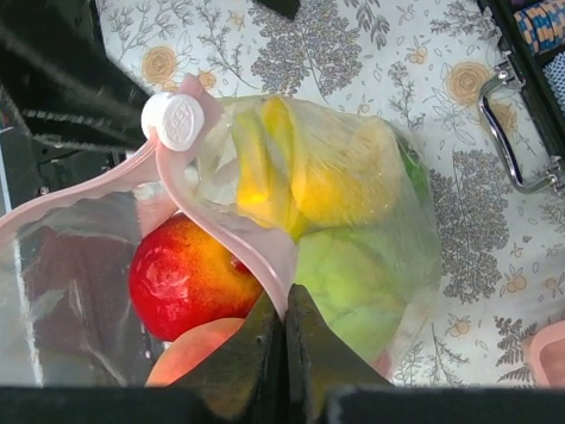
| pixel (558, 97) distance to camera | 41 cm. |
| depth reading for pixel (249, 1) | 52 cm. |
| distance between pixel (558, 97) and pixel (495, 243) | 13 cm. |
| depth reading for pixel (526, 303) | 42 cm. |
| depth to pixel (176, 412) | 3 cm. |
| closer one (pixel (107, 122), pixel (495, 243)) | Pixel (107, 122). |
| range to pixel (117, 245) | 17 cm. |
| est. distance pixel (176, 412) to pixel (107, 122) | 19 cm. |
